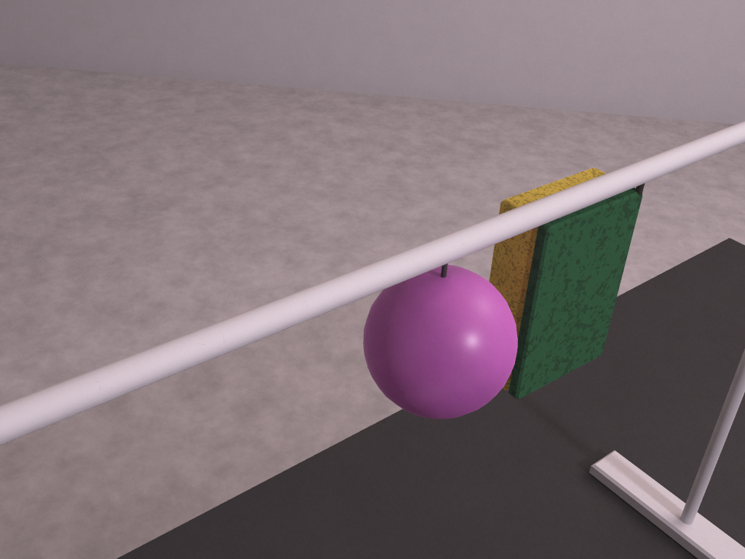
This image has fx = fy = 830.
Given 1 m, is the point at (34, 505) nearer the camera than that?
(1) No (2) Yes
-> 1
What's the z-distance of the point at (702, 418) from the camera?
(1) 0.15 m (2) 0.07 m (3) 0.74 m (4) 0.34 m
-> 3
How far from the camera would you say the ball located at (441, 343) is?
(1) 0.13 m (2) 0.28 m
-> 2
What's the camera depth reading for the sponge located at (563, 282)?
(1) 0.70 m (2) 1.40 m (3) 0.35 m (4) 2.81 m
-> 3
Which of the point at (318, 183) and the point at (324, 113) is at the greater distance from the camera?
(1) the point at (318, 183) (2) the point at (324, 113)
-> 2
